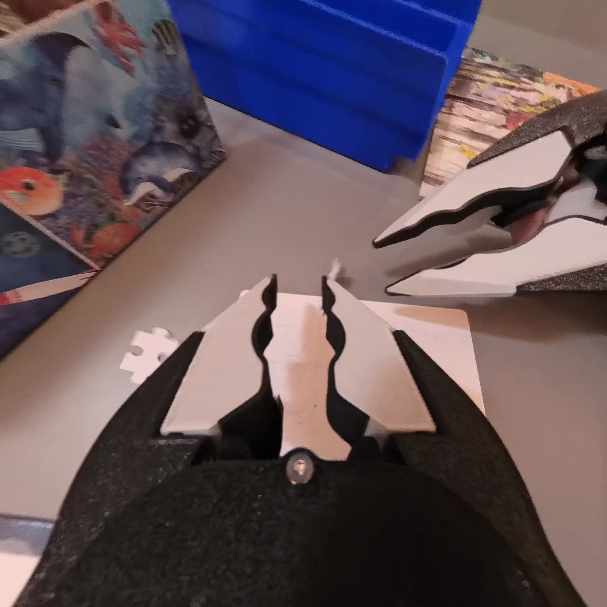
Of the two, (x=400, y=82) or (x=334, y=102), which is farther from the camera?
(x=334, y=102)

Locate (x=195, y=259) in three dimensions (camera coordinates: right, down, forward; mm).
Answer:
(-88, -36, 208)

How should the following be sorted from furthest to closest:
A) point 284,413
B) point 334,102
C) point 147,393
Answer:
point 334,102 → point 284,413 → point 147,393

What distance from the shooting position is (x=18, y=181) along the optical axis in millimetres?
139

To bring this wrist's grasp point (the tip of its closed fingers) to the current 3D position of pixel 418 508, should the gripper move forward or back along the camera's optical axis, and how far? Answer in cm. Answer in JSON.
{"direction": "back", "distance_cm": 10.6}

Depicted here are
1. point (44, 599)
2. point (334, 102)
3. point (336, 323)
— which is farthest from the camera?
point (334, 102)

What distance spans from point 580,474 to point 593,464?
1.3 centimetres

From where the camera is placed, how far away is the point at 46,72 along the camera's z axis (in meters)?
0.131

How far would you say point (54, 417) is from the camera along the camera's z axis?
0.160 metres

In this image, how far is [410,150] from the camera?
0.226 m

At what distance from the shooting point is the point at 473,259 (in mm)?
136

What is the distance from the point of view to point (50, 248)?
0.163 m

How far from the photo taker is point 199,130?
0.693 ft

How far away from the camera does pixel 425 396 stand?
0.071 m

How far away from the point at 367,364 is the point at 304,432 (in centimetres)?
11.4

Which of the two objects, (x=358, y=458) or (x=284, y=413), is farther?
(x=284, y=413)

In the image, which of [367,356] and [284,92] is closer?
[367,356]

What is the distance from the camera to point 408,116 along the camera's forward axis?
20.2 centimetres

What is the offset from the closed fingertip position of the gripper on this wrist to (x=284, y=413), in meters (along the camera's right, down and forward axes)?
(-0.013, 0.089, 0.021)

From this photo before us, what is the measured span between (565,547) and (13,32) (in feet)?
1.352

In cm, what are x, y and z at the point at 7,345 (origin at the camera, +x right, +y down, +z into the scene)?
(-19.3, 2.7, 16.6)

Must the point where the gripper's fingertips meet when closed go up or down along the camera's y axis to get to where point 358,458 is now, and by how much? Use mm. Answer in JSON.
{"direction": "down", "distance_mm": 49}

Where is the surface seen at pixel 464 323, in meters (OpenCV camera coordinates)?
(0.133, 0.017, 0.211)

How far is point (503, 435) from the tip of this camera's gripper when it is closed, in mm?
182

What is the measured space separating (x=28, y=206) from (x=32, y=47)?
0.253 feet

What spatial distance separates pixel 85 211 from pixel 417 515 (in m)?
0.230

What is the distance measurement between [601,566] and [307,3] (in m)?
0.407
